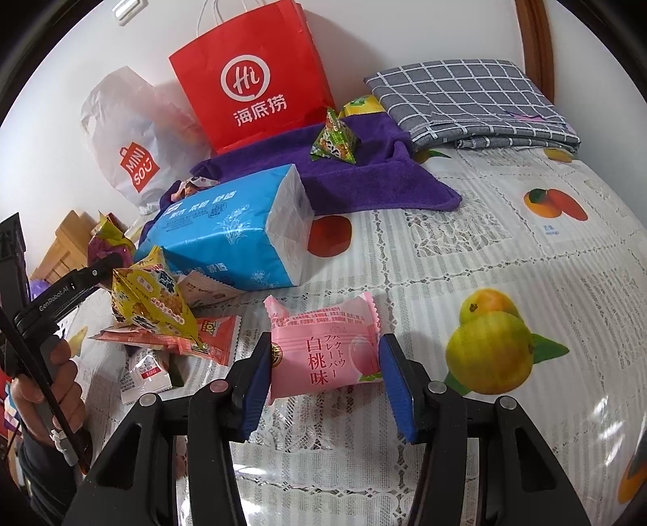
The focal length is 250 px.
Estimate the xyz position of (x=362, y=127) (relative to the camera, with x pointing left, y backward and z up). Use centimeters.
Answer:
(-4.9, -32.3, 22.0)

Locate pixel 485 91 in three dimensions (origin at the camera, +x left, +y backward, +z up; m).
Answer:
(-0.269, -0.276, 0.316)

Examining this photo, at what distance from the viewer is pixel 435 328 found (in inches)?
5.02

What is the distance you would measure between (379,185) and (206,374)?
197 millimetres

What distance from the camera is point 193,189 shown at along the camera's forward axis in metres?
0.269

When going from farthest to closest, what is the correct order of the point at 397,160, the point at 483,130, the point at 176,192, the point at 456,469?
the point at 176,192 > the point at 483,130 > the point at 397,160 > the point at 456,469

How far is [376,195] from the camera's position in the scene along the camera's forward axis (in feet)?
0.666

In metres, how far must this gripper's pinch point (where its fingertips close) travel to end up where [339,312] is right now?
0.021

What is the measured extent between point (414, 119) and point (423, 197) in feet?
0.511

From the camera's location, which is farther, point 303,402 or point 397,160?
point 397,160

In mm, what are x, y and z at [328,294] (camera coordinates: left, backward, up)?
(1, -164, -13)

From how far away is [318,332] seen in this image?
0.109 meters

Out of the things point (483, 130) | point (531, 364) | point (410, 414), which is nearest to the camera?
point (410, 414)

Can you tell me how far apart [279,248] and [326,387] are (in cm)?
9.1

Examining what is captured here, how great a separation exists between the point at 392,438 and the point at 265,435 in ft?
0.213

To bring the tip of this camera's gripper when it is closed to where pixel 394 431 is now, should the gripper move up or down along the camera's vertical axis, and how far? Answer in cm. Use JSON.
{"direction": "down", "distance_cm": 3.6}

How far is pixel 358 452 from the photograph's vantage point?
0.093 metres

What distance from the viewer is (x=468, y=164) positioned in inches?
9.00

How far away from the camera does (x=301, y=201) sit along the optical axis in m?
0.201

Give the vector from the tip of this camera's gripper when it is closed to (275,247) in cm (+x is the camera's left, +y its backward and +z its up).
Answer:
(3.4, -2.3, 5.3)

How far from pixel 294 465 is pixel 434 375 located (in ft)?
0.273

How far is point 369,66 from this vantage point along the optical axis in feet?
1.128

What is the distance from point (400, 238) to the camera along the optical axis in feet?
0.592

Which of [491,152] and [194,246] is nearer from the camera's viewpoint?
[194,246]

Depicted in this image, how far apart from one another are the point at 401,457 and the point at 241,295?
6.17 inches

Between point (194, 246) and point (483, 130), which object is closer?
point (194, 246)

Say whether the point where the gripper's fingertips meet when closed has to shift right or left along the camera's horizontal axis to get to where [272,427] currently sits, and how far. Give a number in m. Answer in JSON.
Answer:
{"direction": "left", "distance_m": 0.031}
